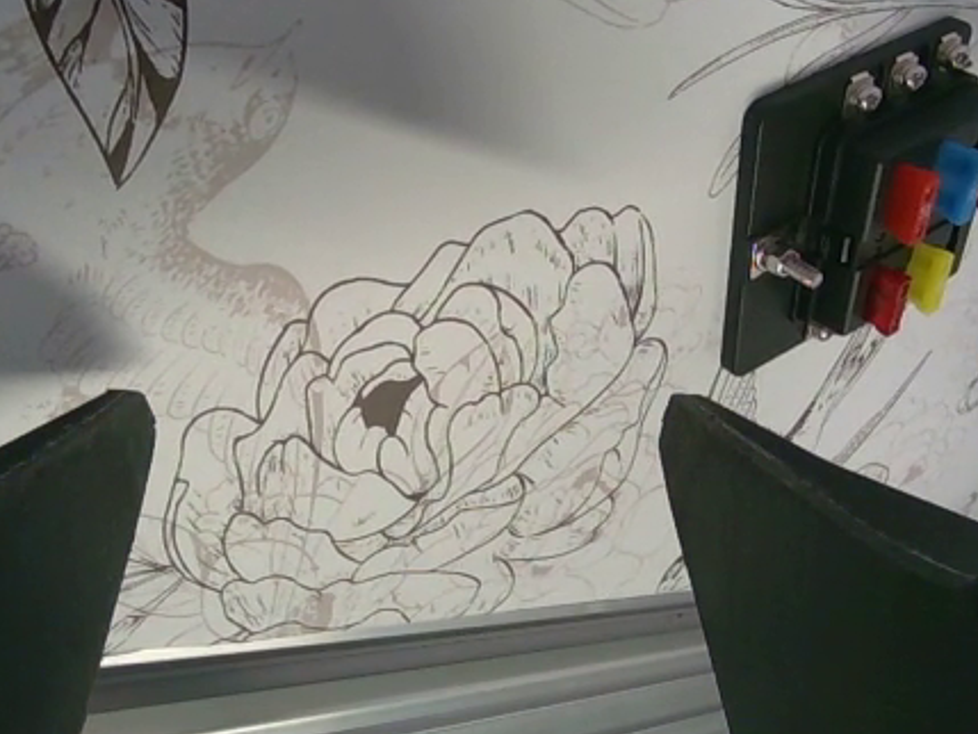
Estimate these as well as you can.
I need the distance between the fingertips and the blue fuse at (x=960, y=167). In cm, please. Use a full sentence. Right now, the blue fuse at (x=960, y=167) is 15.5 cm from the gripper tips.
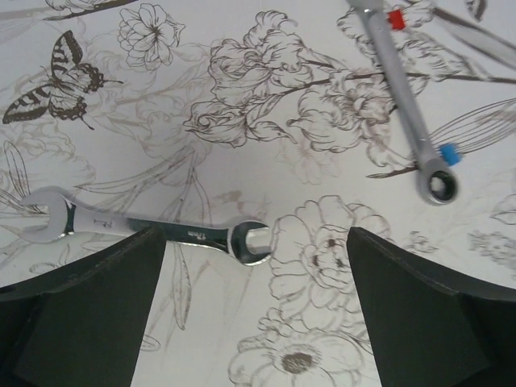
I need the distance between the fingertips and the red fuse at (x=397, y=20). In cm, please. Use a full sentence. Right now, the red fuse at (x=397, y=20) is 27.9 cm from the gripper tips.
